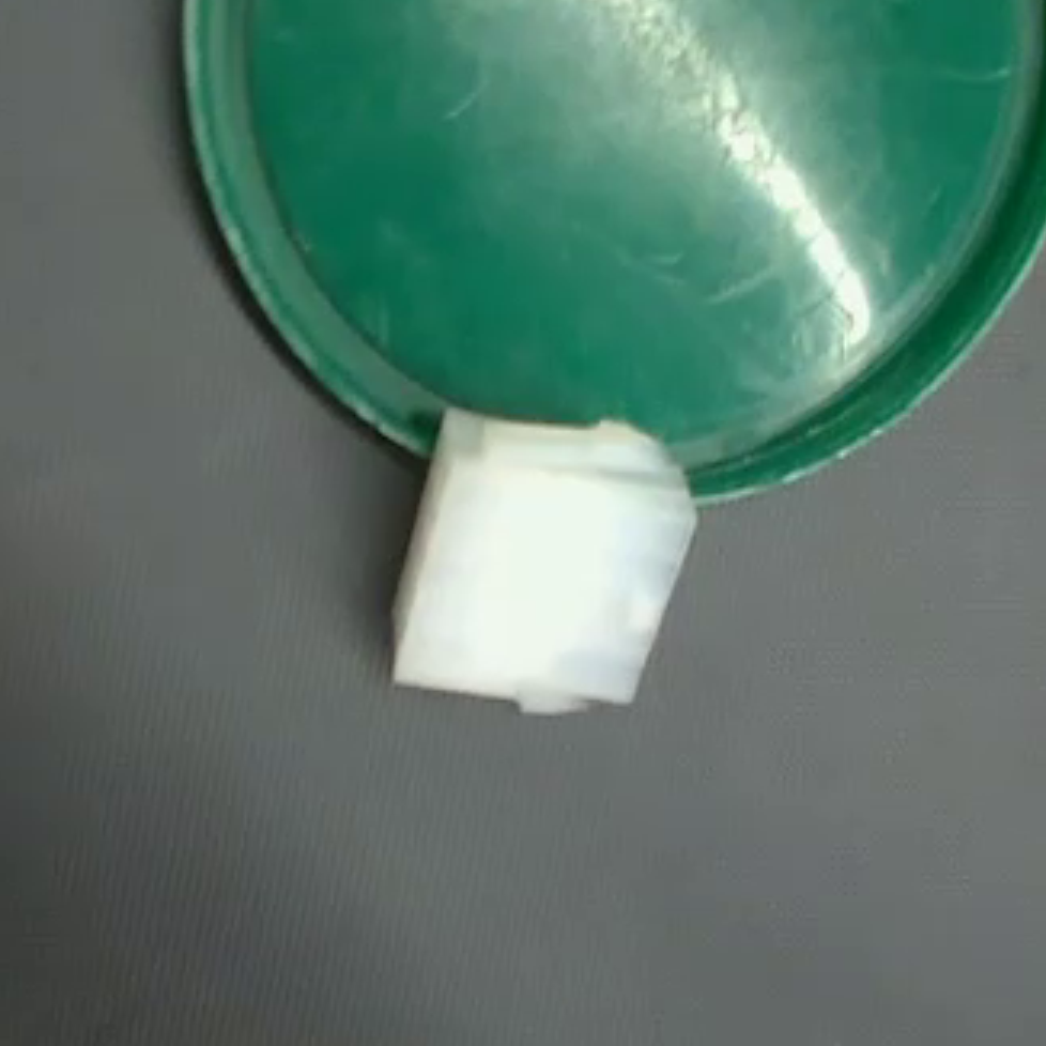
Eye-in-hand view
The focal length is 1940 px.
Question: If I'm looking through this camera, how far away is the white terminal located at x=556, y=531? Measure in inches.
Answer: 7.3

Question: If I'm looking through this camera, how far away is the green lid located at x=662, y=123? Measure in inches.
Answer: 7.6

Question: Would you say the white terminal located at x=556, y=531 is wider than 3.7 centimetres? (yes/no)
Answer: no

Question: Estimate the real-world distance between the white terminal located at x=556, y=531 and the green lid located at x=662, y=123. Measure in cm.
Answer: 4.2

